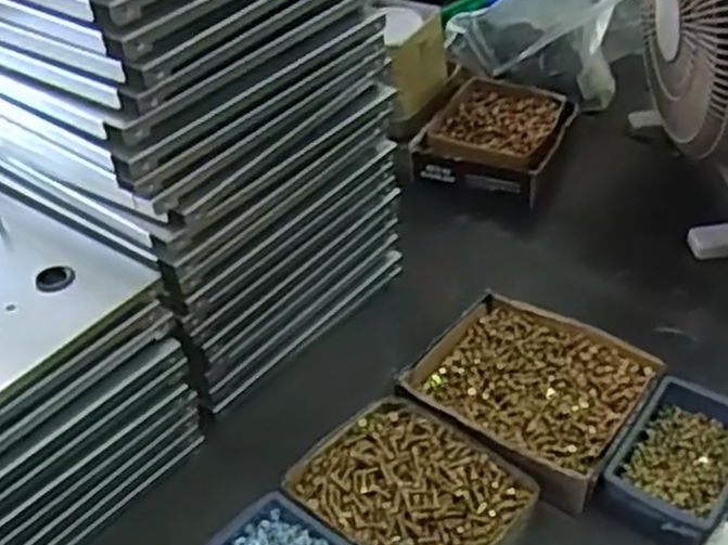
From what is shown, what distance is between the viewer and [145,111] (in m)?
0.61

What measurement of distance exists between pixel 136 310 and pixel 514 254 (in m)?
0.55

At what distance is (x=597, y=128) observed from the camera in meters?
1.37

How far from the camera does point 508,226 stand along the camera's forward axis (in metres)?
1.10

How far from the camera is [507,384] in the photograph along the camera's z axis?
84.0 centimetres

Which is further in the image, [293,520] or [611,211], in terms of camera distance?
[611,211]

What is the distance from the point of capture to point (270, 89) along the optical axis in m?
0.73

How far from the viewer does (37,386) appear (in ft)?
2.08

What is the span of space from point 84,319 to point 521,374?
0.42 m

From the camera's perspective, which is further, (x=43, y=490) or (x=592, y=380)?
(x=592, y=380)

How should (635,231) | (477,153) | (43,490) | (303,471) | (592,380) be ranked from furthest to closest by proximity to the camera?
(635,231)
(477,153)
(592,380)
(303,471)
(43,490)

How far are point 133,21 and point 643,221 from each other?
948 millimetres

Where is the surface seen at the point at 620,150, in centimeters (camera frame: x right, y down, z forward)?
(40.9, -19.4, 134.5)

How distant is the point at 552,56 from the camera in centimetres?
129.1

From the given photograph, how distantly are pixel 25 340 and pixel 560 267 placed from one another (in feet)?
2.13

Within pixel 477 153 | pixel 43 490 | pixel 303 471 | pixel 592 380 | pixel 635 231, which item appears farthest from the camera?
pixel 635 231

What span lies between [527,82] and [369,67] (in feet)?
1.66

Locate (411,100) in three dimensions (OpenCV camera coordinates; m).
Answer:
(0.067, -0.232, 1.169)

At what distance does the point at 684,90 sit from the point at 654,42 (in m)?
0.13

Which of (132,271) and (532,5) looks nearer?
(132,271)

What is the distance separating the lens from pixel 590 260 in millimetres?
1402

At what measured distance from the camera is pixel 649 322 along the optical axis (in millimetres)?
933

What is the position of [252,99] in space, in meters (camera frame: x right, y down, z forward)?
(-0.090, -0.141, 0.719)
